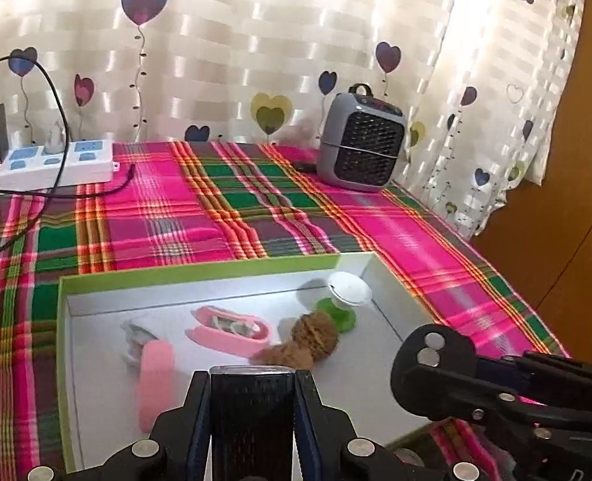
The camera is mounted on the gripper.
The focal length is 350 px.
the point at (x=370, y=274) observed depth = 29.6 centimeters
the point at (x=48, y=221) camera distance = 26.2 centimeters
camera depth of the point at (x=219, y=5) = 41.4 centimeters
